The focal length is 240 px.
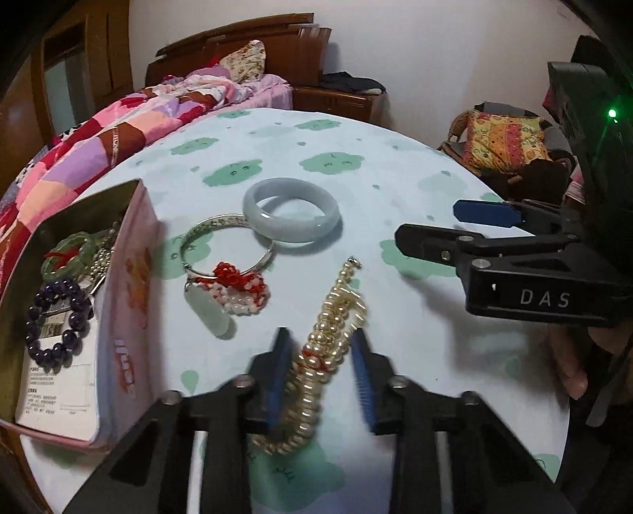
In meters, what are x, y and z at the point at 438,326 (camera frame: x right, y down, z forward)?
(0.071, 0.032, 0.130)

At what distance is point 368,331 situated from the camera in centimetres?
12.9

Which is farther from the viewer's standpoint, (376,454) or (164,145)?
(164,145)

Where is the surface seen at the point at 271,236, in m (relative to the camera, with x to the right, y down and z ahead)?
(-0.030, -0.023, 0.152)

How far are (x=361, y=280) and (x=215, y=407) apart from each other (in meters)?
0.111

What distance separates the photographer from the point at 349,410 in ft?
0.339

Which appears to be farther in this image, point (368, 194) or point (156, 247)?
point (368, 194)

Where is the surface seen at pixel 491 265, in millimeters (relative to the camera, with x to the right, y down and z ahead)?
(61, -3, 70)

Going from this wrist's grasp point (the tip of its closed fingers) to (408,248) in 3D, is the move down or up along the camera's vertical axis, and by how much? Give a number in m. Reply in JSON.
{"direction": "up", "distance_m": 0.048}

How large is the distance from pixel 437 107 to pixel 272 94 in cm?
111.3

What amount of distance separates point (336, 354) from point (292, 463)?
0.060 m

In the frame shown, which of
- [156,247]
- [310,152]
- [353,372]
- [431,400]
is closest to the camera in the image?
[431,400]

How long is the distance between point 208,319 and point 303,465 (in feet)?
0.301

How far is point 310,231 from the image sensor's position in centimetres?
15.6

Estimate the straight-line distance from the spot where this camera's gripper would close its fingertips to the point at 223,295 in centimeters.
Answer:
6.0

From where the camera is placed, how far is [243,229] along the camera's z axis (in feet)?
0.580

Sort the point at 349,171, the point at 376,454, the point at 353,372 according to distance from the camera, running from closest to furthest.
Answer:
the point at 376,454
the point at 353,372
the point at 349,171

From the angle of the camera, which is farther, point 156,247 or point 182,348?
point 156,247

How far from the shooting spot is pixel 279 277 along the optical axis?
0.494ft

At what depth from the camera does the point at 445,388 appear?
10.7 cm

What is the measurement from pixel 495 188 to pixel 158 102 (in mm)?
1499

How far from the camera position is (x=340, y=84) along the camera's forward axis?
1.194 meters

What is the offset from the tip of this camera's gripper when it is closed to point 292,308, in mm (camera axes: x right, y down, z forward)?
(-15, -14, 7)

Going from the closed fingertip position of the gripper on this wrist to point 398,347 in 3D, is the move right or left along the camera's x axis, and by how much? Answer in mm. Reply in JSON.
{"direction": "right", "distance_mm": 43}

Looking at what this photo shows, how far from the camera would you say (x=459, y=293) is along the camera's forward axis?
0.472 ft

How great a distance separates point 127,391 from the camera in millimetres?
74
